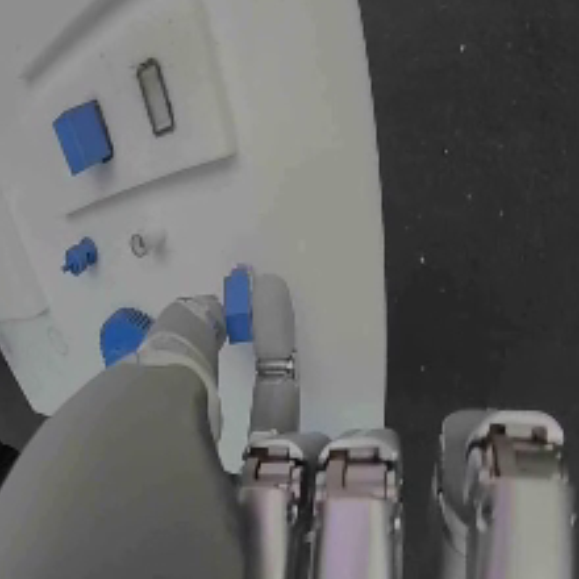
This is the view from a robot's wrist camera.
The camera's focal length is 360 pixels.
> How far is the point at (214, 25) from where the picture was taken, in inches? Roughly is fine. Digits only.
5
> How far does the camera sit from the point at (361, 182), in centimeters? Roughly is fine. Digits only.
13
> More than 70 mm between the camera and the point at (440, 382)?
yep
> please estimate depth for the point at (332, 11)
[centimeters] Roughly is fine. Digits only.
11
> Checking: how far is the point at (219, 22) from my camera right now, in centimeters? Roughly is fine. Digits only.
12
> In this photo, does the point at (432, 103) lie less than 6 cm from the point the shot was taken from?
nope
